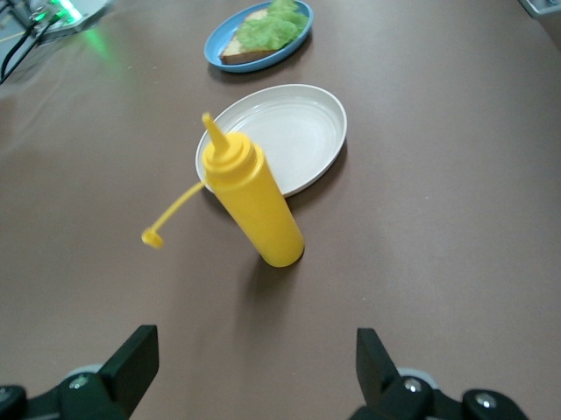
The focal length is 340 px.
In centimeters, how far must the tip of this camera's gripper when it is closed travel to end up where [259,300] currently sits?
17.3

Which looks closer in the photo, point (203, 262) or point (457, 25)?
point (203, 262)

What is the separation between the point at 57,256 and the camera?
455 mm

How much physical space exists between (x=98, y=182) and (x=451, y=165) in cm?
49.1

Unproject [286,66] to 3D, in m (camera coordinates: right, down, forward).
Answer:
(0.005, -0.233, 0.546)

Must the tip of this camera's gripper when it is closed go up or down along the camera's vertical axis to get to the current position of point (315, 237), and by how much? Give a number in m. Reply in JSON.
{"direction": "up", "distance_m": 0.032}

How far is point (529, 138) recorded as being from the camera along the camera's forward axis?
13.61 inches

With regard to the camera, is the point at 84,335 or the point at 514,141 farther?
the point at 84,335

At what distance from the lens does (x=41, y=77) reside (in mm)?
839

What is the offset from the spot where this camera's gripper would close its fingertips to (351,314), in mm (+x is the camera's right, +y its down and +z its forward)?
(71, 32, 136)

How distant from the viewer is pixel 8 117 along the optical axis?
2.479 ft

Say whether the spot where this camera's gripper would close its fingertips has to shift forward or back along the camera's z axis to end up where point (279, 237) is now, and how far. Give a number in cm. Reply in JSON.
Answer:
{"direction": "forward", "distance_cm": 13.0}

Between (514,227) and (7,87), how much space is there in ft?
3.682

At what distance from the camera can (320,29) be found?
580 mm

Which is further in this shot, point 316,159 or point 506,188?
point 316,159

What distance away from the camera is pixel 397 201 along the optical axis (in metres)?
0.350

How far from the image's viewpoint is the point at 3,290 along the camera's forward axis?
450 mm

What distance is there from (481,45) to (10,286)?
70.4cm

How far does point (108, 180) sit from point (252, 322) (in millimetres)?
344

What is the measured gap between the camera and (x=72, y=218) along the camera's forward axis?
490 mm

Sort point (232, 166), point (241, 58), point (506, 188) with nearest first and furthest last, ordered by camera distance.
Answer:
point (232, 166) < point (506, 188) < point (241, 58)

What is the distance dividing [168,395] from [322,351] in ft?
0.483

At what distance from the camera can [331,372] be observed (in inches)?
10.95

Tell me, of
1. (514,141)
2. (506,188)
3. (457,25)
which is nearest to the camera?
(506,188)

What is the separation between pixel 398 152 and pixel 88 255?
40.8 centimetres

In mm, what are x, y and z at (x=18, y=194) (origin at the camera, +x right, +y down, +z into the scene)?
(-447, -28, 568)

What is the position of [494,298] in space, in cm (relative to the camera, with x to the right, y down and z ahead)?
(17.2, 7.1, 27.3)
